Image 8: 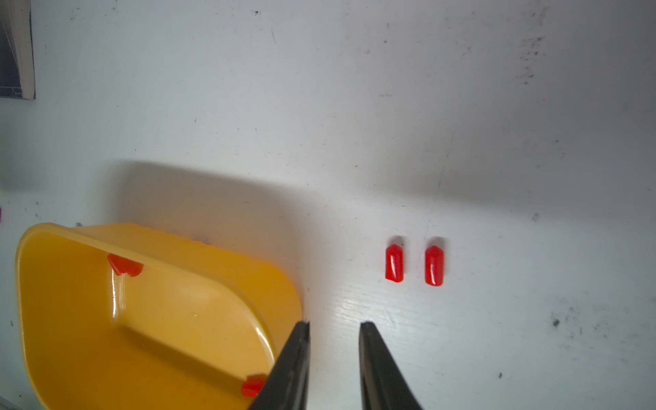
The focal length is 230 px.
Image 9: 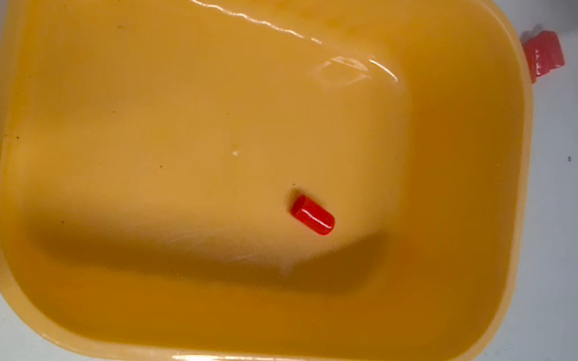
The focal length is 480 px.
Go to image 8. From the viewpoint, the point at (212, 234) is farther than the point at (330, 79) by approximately 4.3 cm.
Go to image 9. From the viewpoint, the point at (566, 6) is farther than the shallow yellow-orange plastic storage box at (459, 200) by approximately 10.8 cm.
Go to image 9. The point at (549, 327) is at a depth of 40.3 cm.
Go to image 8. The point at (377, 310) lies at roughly 17.3 cm from the camera.
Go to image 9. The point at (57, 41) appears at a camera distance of 19.6 cm.
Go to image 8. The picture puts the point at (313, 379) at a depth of 19.5 cm.
